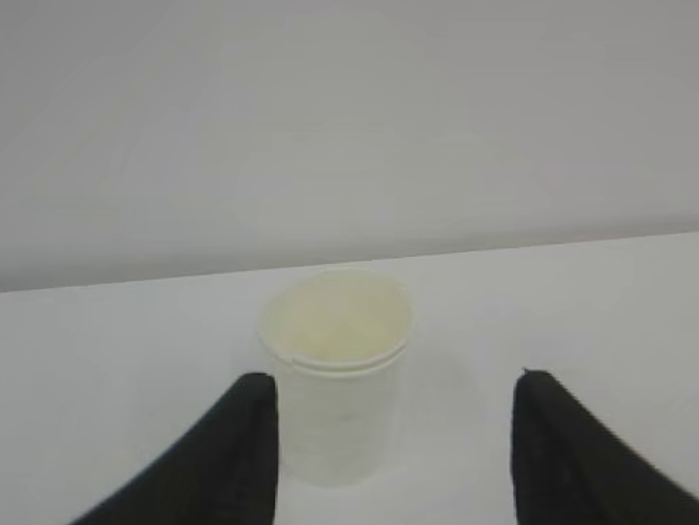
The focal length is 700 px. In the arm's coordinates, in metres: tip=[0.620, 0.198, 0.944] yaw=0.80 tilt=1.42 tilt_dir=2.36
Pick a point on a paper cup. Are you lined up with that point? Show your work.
Paper cup: pixel (336, 371)
Going straight down, the gripper lands: below the image
Error right in the image: about -0.014 m
Error up in the image: about 0.134 m
Image right, in the arm's axes = (cos(yaw), sin(yaw)) = (cos(0.80), sin(0.80)) = (0.697, 0.717)
Image up, in the arm's axes = (-sin(yaw), cos(yaw)) = (-0.717, 0.697)
Move = error right * image right + error up * image up = -0.014 * (0.697, 0.717) + 0.134 * (-0.717, 0.697) = (-0.106, 0.083) m
Target = tip + move = (0.620, 0.198) + (-0.106, 0.083) = (0.514, 0.281) m
Length of the move = sqrt((-0.106)^2 + 0.083^2) = 0.135 m
Lined up (within 0.02 m)? 0.135 >= 0.02, so no
